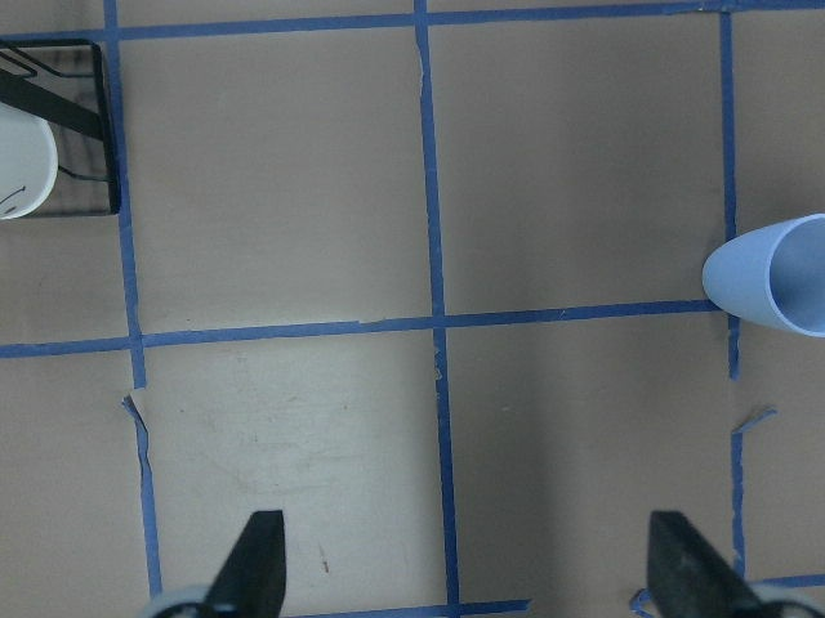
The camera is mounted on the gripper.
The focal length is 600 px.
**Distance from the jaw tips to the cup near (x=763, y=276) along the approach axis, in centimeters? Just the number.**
23.5

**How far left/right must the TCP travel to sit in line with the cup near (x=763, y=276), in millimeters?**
211 to the right

